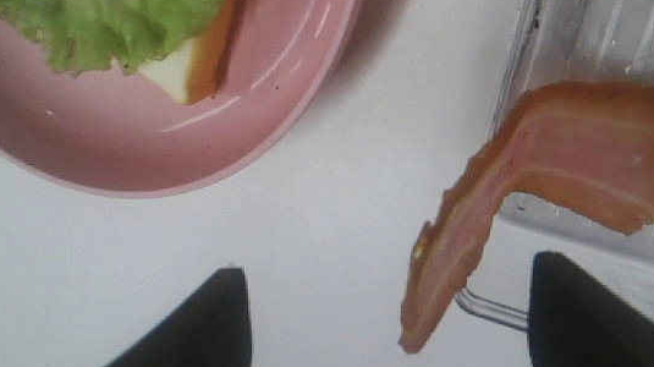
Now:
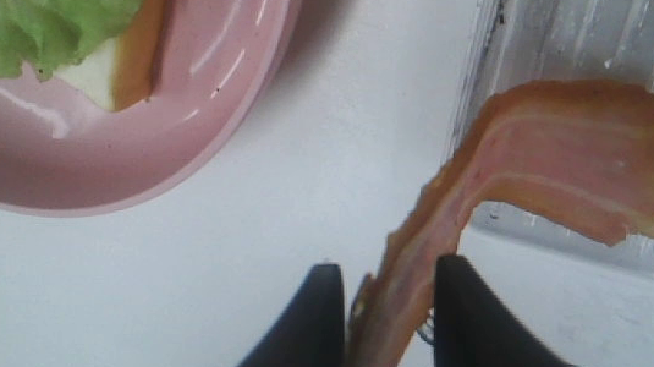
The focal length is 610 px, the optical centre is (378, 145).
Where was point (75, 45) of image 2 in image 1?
[160, 43]
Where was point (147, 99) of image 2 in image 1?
[213, 96]
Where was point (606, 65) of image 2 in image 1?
[626, 70]
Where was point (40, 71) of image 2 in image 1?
[126, 66]
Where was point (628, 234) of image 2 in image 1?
[644, 224]
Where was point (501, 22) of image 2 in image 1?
[536, 27]
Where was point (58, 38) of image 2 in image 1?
[145, 37]
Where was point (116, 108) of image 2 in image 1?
[189, 101]
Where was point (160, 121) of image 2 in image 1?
[224, 115]
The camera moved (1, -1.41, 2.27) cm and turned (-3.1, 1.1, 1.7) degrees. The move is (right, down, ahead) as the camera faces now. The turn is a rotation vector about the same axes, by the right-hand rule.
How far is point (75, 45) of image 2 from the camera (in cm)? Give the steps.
Same point in image 1: (160, 43)
Lens distortion: small
Without the rotation = (160, 43) rotated by (3.1, -1.1, -1.7) degrees = (141, 15)
Disparity in x = 141 - 75 = 66 px
Pixels from centre = 141 - 378 = -237 px
Depth = (focal length * move right - pixels from centre * move ahead) / disparity = (610 * 1 - (-237) * 2.27) / 66 = (610 - (-537.99)) / 66 = 1147.99 / 66 = 17.4 cm
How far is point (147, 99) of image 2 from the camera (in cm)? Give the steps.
Same point in image 1: (213, 96)
Lens distortion: small
Without the rotation = (213, 96) rotated by (3.1, -1.1, -1.7) degrees = (198, 67)
Disparity in x = 198 - 147 = 51 px
Pixels from centre = 198 - 378 = -180 px
Depth = (focal length * move right - pixels from centre * move ahead) / disparity = (610 * 1 - (-180) * 2.27) / 51 = (610 - (-408.6)) / 51 = 1018.6 / 51 = 20.0 cm
